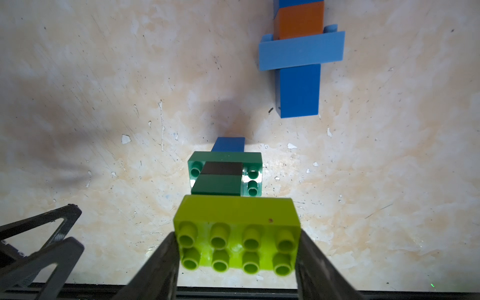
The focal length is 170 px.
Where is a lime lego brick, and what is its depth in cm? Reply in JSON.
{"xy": [232, 231], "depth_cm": 8.4}
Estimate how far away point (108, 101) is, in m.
0.193
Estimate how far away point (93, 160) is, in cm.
22.3
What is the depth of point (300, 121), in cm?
18.0
